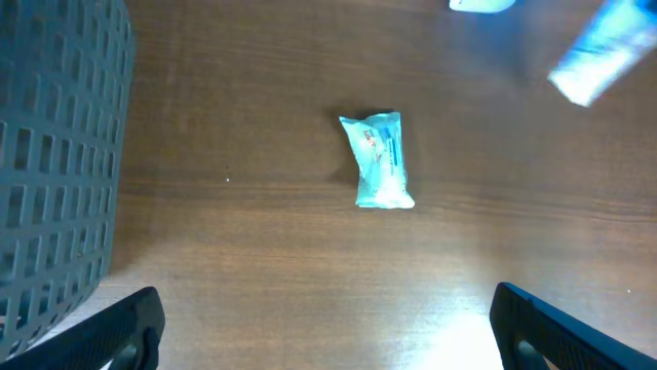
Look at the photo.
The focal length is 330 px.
How much lateral travel brings the tool tip in line with the teal packet at x=373, y=133?
(1) 51 mm left
(2) 51 mm right
Answer: 2
What is the projected distance from the fingertips to the teal packet at x=373, y=133 along the approach direction?
(1) 316 mm
(2) 925 mm
(3) 540 mm
Answer: 1
